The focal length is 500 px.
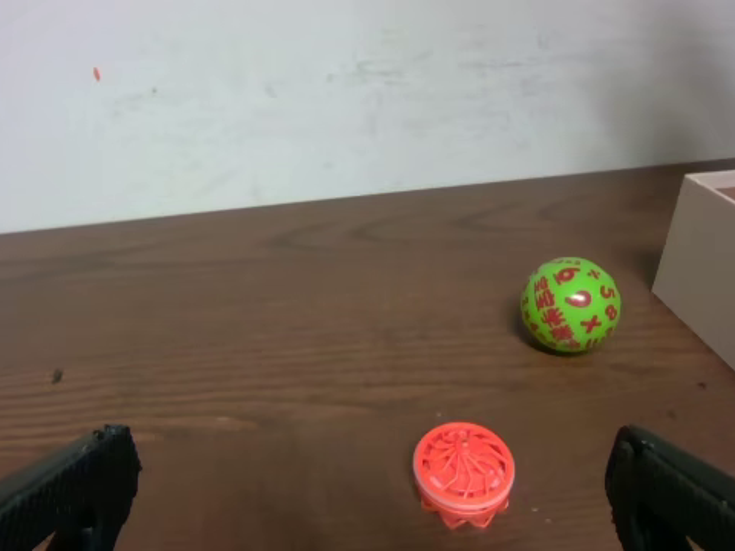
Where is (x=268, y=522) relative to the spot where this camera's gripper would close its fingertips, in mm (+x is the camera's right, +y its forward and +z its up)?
(-51, 166, -97)

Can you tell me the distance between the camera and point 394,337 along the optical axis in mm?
384

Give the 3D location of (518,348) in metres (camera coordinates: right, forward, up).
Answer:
(0.111, 0.367, -0.054)

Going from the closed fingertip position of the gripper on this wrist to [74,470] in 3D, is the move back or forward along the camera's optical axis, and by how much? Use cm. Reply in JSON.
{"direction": "back", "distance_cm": 1.9}

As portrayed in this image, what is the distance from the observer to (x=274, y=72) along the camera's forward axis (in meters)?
0.52

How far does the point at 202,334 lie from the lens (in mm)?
402

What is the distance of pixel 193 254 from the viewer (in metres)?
0.52

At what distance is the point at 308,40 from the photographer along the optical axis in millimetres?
504

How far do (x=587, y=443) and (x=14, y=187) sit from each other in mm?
622

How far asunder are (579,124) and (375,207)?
0.26m

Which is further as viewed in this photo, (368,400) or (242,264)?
(242,264)

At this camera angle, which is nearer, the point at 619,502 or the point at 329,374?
the point at 619,502

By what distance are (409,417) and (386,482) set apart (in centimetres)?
5.0

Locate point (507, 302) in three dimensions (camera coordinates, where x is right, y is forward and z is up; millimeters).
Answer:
(116, 415, -22)

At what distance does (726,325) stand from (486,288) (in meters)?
0.17

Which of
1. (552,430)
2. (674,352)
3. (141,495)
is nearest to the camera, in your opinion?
(141,495)

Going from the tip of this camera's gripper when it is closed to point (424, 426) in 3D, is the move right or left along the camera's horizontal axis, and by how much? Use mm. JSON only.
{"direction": "right", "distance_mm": 37}

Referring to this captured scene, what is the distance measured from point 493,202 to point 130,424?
43.6 cm

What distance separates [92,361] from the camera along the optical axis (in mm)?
380

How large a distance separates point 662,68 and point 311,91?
39.9cm

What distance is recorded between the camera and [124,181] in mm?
564

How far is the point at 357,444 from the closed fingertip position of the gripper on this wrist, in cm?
21.8

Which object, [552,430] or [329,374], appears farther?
[329,374]

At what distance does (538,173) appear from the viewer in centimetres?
62.0

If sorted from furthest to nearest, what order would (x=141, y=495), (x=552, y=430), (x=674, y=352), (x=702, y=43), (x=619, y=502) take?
1. (x=702, y=43)
2. (x=674, y=352)
3. (x=552, y=430)
4. (x=141, y=495)
5. (x=619, y=502)

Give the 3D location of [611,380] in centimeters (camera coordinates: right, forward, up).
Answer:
(16.4, 33.5, -7.1)

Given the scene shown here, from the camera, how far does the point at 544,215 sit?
545 mm
